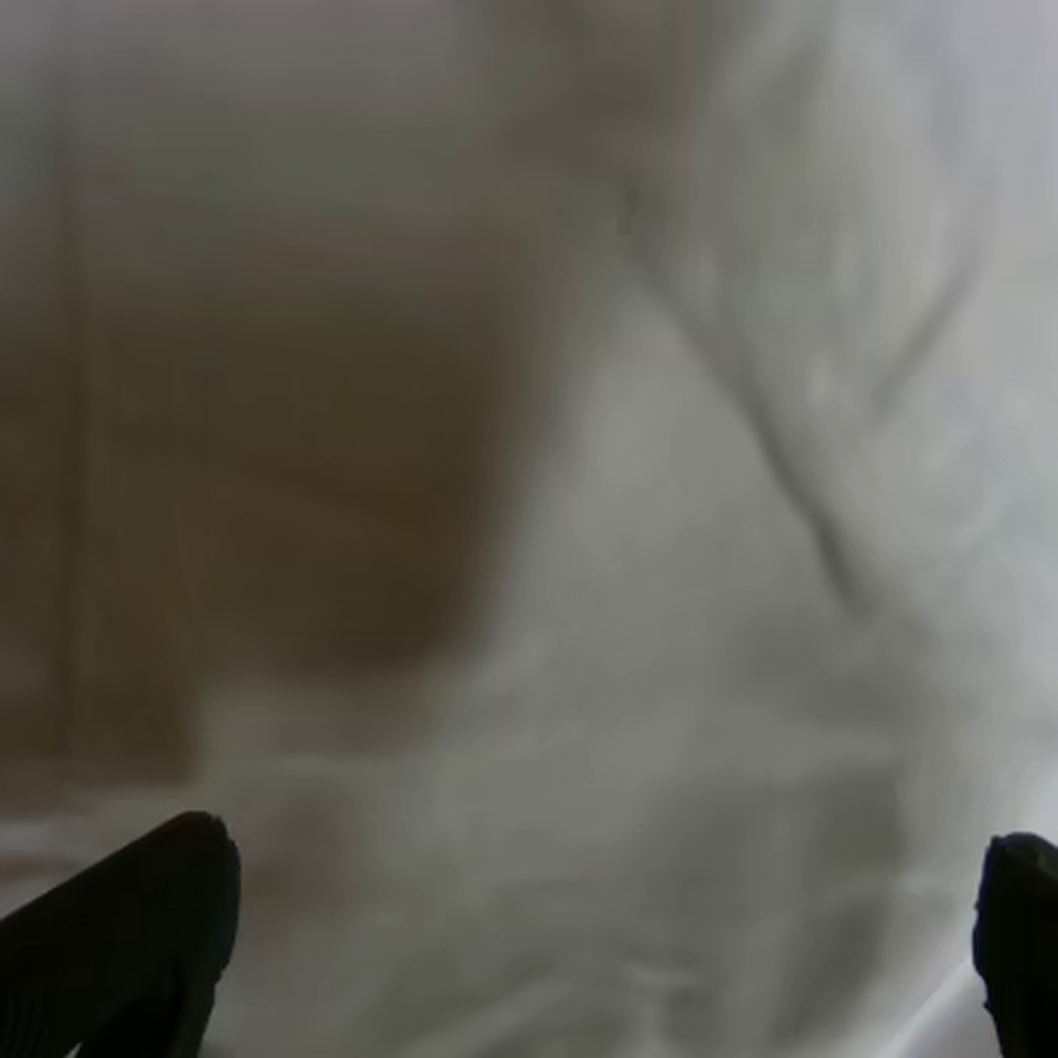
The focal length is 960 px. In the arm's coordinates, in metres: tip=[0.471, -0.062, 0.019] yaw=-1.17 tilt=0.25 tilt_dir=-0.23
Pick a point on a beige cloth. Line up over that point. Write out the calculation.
Beige cloth: pixel (648, 456)
Going straight down, the gripper lands at: (576, 752)
Gap right in the picture ≈ 0.008 m
Gap up in the picture ≈ 0.038 m
Picture right, in the arm's axes = (cos(yaw), sin(yaw)) = (cos(-1.17), sin(-1.17)) = (0.390, -0.921)
Picture up, in the arm's axes = (-sin(yaw), cos(yaw)) = (0.921, 0.390)
Move = gap right × picture right + gap up × picture up = 0.008 × (0.390, -0.921) + 0.038 × (0.921, 0.390) = (0.038, 0.007) m
Goal = tip + move = (0.471, -0.062) + (0.038, 0.007) = (0.509, -0.055) m
Length of the move = √(0.038² + 0.007²) = 0.039 m
Lined up before moving (within 0.02 m)? 0.039 ≥ 0.02, so no
